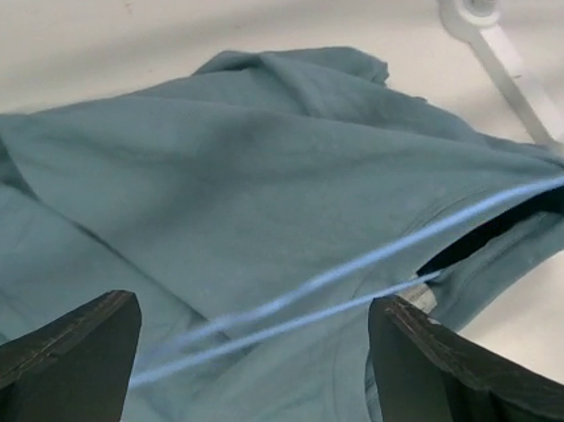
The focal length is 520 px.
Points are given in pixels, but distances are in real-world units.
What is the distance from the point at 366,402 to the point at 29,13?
42.6cm

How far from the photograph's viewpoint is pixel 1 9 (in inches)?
17.83

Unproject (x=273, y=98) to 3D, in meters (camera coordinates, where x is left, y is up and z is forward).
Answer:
(0.007, 0.092, 0.431)

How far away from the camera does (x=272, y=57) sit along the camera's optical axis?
0.43 metres

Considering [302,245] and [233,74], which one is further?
[233,74]

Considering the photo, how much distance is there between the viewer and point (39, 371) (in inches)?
3.35

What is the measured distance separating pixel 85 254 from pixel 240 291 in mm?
113

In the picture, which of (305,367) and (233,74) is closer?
(305,367)

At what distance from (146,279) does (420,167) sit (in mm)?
203

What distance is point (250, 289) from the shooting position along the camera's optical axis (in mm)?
355

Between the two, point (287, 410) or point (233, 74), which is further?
point (233, 74)

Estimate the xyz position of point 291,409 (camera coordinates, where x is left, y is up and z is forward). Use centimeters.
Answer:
(-0.7, -13.1, 33.2)

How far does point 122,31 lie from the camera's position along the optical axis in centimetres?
47.5

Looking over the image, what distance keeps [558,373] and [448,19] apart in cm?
37.6

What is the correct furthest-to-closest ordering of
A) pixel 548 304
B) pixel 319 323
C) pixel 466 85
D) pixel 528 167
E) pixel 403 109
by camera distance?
pixel 466 85 → pixel 548 304 → pixel 403 109 → pixel 319 323 → pixel 528 167

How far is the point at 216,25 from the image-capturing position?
50.2 cm

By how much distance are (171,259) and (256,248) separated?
0.221ft

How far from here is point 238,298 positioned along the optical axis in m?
0.36

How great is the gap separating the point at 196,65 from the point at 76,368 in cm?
41.7

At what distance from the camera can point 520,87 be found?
0.55 meters

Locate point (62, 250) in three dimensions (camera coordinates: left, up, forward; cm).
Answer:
(15.4, -2.8, 35.8)

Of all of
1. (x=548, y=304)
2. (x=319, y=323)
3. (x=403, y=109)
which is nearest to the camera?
(x=319, y=323)

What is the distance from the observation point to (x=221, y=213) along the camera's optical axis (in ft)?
1.19
